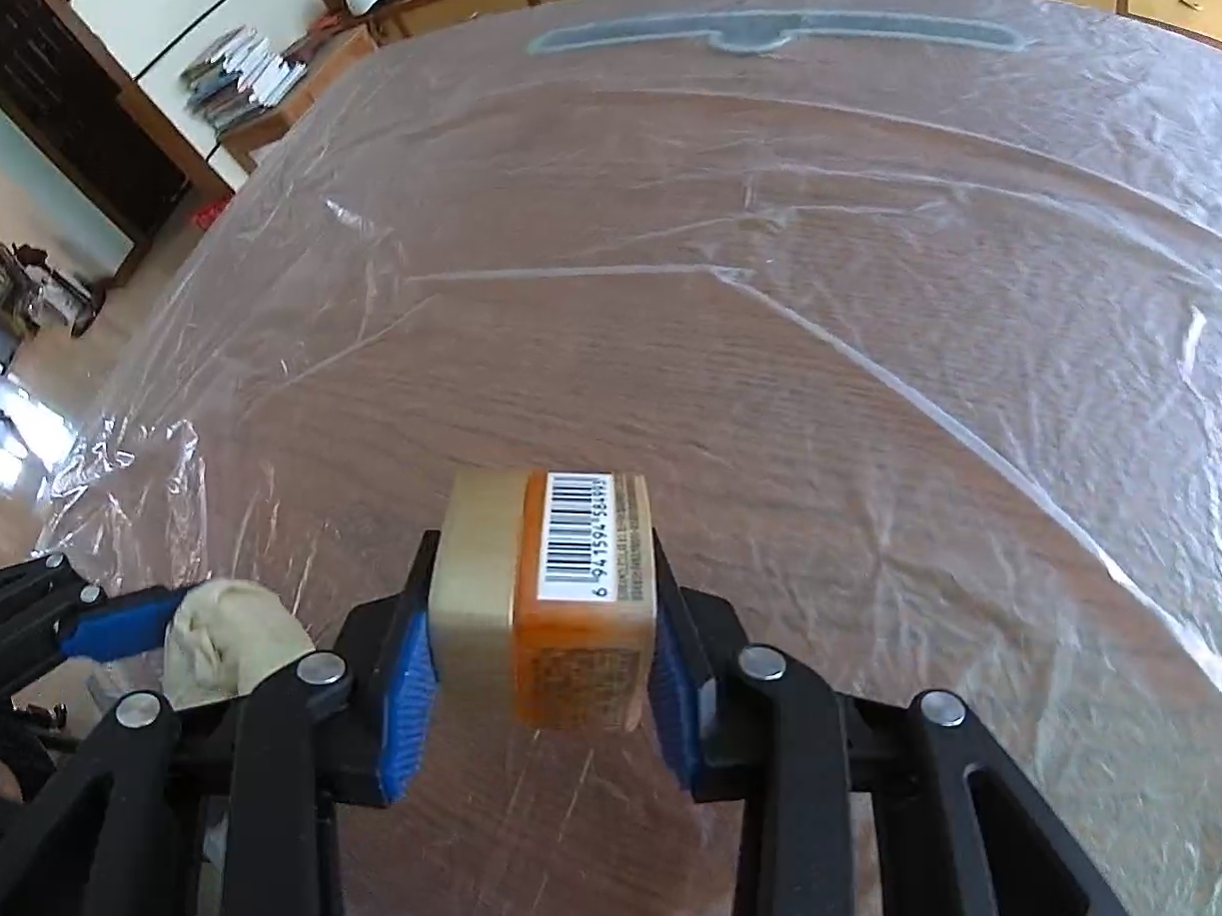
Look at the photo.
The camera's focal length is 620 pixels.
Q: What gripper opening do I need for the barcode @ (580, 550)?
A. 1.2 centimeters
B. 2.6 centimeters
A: A
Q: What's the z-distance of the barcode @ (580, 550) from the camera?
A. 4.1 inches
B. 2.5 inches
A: A
